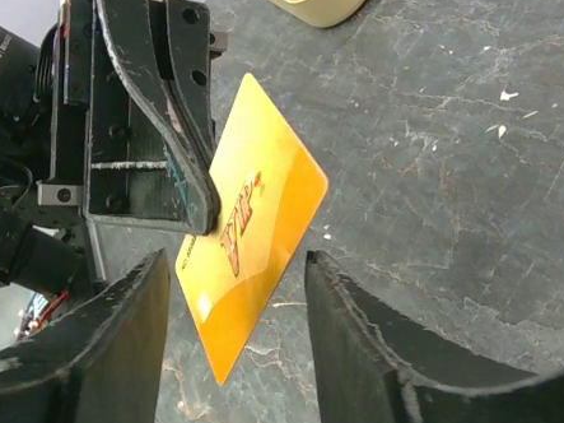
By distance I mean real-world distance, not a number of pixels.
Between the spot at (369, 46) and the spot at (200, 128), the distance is 28.4 cm.
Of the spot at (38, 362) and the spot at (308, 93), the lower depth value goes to the spot at (38, 362).
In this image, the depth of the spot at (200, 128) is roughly 20.7 cm.
